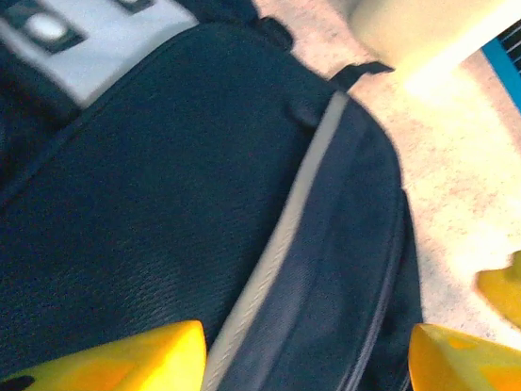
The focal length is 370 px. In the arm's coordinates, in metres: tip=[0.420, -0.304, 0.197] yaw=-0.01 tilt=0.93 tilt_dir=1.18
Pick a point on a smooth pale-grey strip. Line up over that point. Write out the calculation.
Smooth pale-grey strip: at (233, 332)
Spot straight below the gripper: (226, 345)
Offset right in the picture ≈ 0.003 m
Offset up in the picture ≈ 0.006 m
Picture right, in the arm's axes = (cos(yaw), sin(yaw)) = (cos(-0.01), sin(-0.01)) = (1.000, -0.010)
Picture up, in the arm's axes = (-sin(yaw), cos(yaw)) = (0.010, 1.000)
Move = offset right × picture right + offset up × picture up = 0.003 × (1.000, -0.010) + 0.006 × (0.010, 1.000) = (0.003, 0.006) m
New position = tip + move = (0.420, -0.304) + (0.003, 0.006) = (0.423, -0.298) m
Distance to move = √(0.003² + 0.006²) = 0.007 m
Lined up before moving (within 0.02 m)? 0.007 < 0.02, so yes
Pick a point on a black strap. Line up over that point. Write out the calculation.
Black strap: at (349, 76)
Spot straight below the gripper: (226, 345)
Offset right in the picture ≈ 0.128 m
Offset up in the picture ≈ 0.262 m
Picture right, in the arm's axes = (cos(yaw), sin(yaw)) = (cos(-0.01), sin(-0.01)) = (1.000, -0.010)
Picture up, in the arm's axes = (-sin(yaw), cos(yaw)) = (0.010, 1.000)
Move = offset right × picture right + offset up × picture up = 0.128 × (1.000, -0.010) + 0.262 × (0.010, 1.000) = (0.131, 0.261) m
New position = tip + move = (0.420, -0.304) + (0.131, 0.261) = (0.551, -0.043) m
Distance to move = √(0.131² + 0.261²) = 0.292 m
Lined up before moving (within 0.02 m)? 0.292 ≥ 0.02, so no
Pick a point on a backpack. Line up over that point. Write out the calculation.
Backpack: at (189, 176)
Spot straight below the gripper: (226, 345)
Offset right in the picture ≈ -0.024 m
Offset up in the picture ≈ 0.078 m
Picture right, in the arm's axes = (cos(yaw), sin(yaw)) = (cos(-0.01), sin(-0.01)) = (1.000, -0.010)
Picture up, in the arm's axes = (-sin(yaw), cos(yaw)) = (0.010, 1.000)
Move = offset right × picture right + offset up × picture up = -0.024 × (1.000, -0.010) + 0.078 × (0.010, 1.000) = (-0.023, 0.078) m
New position = tip + move = (0.420, -0.304) + (-0.023, 0.078) = (0.397, -0.226) m
Distance to move = √((-0.023)² + 0.078²) = 0.081 m
Lined up before moving (within 0.02 m)? 0.081 ≥ 0.02, so no
